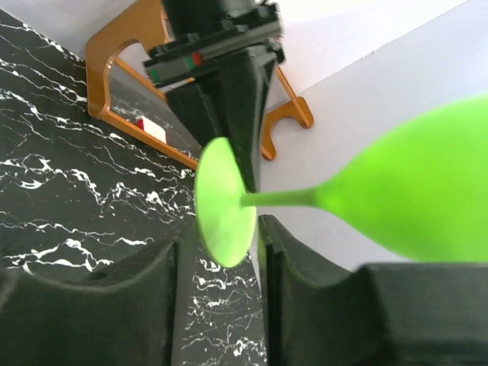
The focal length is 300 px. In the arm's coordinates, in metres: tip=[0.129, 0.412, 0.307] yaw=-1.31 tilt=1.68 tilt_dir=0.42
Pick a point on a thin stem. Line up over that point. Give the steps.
Thin stem: pixel (300, 197)
Spot straight below the gripper: (215, 225)
Error right in the picture ≈ 0.017 m
Error up in the picture ≈ 0.010 m
Picture right, in the arm's axes = (cos(yaw), sin(yaw)) = (cos(-1.31), sin(-1.31)) = (0.258, -0.966)
Picture up, in the arm's axes = (-sin(yaw), cos(yaw)) = (0.966, 0.258)
Move = error right * picture right + error up * picture up = 0.017 * (0.258, -0.966) + 0.010 * (0.966, 0.258) = (0.014, -0.014) m
Target = tip + move = (0.129, 0.412) + (0.014, -0.014) = (0.143, 0.398) m
Distance to move = sqrt(0.014^2 + (-0.014)^2) = 0.01980 m
Lined up already (within 0.02 m)? 0.01980 < 0.02, so yes
